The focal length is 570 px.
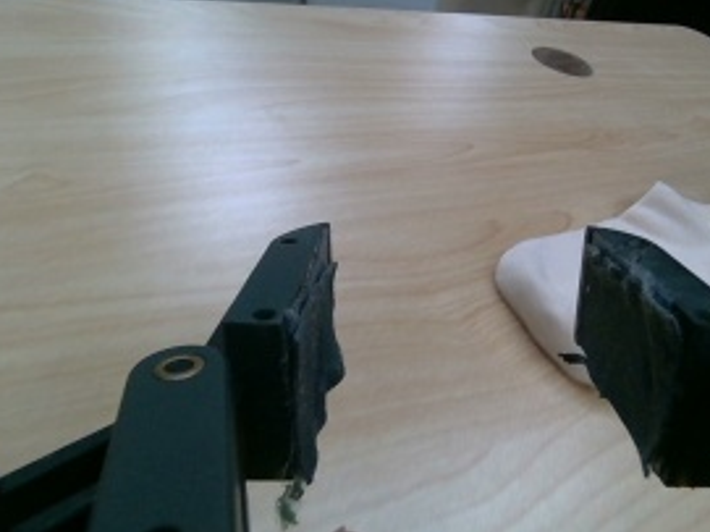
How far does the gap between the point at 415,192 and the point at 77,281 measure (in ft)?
0.460

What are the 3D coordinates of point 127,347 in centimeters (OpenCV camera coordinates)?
(-6.7, 2.4, 17.5)

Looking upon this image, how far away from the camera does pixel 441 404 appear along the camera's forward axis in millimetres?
177

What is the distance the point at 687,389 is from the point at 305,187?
0.193 m

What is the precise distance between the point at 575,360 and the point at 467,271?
5.5cm

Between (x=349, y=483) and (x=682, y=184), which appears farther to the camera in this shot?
(x=682, y=184)

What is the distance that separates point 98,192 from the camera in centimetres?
22.3

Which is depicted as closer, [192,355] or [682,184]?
[192,355]

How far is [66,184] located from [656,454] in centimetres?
21.8

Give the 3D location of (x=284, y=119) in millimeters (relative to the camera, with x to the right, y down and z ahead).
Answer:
(-34, -73, 284)

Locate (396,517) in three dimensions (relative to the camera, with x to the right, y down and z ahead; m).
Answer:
(0.011, 0.066, 0.149)

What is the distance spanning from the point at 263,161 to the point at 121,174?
5.7 cm

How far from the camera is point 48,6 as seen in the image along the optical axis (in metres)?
0.328

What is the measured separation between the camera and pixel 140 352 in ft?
0.572

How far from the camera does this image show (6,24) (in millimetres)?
304

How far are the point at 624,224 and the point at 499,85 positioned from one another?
0.144m

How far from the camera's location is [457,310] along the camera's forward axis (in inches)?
8.18

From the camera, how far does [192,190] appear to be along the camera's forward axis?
23.3cm

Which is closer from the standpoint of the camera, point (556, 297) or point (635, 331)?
point (635, 331)

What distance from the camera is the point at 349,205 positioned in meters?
0.243

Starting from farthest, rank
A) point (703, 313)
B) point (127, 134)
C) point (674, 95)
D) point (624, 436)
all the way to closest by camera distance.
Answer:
1. point (674, 95)
2. point (127, 134)
3. point (624, 436)
4. point (703, 313)

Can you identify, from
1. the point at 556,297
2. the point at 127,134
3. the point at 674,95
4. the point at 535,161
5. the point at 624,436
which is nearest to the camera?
the point at 624,436

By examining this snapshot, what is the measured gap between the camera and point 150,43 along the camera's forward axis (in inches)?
12.52
